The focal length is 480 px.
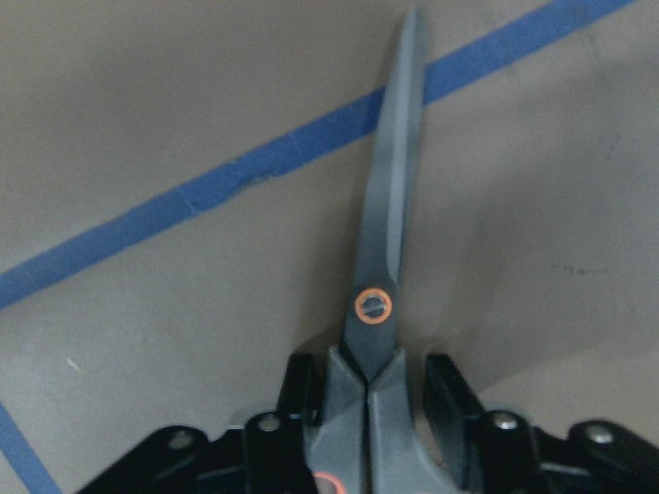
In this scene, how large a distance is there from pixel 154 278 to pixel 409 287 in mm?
81

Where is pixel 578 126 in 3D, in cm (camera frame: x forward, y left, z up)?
(14.1, -7.2, 3.5)

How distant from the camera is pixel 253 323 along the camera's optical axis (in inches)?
6.06

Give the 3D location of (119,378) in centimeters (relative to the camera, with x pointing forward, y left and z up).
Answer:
(15.7, 7.1, -4.4)

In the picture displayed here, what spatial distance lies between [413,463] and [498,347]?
0.045 metres

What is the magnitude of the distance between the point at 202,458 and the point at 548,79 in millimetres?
136

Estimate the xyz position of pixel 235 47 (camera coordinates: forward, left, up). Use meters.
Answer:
(0.137, 0.028, 0.057)

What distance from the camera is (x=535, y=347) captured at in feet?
0.504

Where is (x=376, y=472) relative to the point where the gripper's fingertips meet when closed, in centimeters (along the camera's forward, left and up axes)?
(-2.0, -0.1, -0.9)

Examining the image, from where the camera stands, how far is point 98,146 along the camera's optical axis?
142 mm

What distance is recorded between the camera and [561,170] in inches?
5.64

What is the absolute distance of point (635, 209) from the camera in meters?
0.145

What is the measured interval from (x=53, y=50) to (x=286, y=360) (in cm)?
11.7

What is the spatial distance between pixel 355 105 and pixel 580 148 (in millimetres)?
68

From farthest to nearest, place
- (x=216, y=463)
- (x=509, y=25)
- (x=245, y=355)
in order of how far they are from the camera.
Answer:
(x=245, y=355)
(x=509, y=25)
(x=216, y=463)

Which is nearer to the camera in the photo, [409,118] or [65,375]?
[409,118]

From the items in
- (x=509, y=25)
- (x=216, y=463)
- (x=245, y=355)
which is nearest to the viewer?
(x=216, y=463)

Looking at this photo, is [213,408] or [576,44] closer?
[576,44]

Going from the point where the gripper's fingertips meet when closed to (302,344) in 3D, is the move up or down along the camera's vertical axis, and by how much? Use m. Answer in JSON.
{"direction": "up", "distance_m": 0.026}

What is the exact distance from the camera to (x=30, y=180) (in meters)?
0.144

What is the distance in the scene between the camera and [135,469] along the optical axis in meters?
0.097

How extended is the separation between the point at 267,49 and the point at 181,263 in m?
0.070

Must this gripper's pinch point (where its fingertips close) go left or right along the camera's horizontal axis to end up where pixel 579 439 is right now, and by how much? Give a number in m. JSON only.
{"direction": "right", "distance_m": 0.042}

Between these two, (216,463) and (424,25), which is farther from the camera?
(424,25)

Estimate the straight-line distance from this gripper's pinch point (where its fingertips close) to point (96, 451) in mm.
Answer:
93

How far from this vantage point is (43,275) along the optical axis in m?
0.151

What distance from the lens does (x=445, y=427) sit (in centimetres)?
13.3
